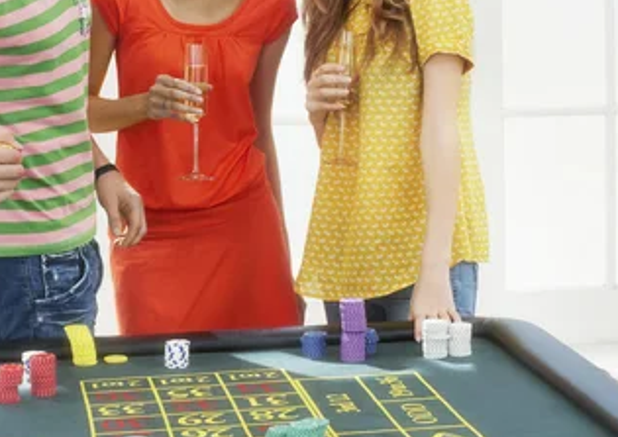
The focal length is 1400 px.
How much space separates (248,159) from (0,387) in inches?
41.9

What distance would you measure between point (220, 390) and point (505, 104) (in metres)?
2.68

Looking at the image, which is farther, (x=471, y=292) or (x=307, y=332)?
(x=471, y=292)

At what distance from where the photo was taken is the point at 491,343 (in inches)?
91.7

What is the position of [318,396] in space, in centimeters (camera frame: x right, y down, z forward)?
(1, 25, 203)

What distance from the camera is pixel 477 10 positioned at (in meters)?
4.36

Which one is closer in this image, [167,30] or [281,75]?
[167,30]

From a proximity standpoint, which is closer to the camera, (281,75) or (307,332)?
(307,332)

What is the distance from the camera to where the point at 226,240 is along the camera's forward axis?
9.54ft

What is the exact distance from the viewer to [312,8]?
9.23 ft

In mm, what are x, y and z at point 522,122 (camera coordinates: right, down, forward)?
(688, -311, 4562)

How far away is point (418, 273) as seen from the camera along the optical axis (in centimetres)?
266

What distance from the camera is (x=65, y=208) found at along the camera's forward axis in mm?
2410

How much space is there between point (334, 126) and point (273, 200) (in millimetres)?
343

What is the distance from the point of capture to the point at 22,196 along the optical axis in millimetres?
2358

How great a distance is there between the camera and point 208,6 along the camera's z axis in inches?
114

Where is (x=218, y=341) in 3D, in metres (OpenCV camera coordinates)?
(-0.15, 0.20, 2.28)

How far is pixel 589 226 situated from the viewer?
464 centimetres

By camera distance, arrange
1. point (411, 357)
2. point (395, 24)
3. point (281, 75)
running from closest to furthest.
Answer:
point (411, 357), point (395, 24), point (281, 75)

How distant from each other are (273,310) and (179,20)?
2.13 ft

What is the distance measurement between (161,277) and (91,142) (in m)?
0.48

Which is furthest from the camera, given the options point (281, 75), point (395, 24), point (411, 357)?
point (281, 75)

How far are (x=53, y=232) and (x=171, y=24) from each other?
644 millimetres
